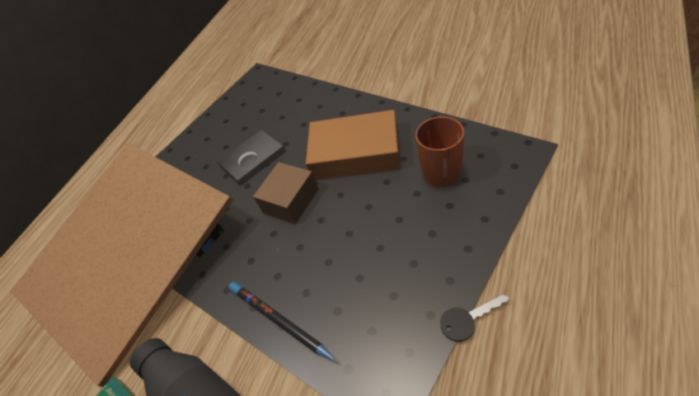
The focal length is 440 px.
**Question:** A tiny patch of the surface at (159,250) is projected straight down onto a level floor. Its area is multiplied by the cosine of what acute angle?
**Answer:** about 12°

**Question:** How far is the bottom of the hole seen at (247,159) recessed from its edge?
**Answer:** about 0.4 centimeters

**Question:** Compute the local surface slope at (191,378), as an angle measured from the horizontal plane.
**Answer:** about 30°

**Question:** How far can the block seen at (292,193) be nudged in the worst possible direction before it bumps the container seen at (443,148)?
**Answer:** about 10.7 centimeters

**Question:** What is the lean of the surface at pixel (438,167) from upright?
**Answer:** about 2°

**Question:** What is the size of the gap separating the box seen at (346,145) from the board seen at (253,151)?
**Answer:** about 3.5 centimeters

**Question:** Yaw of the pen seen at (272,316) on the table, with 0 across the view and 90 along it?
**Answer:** about 37°

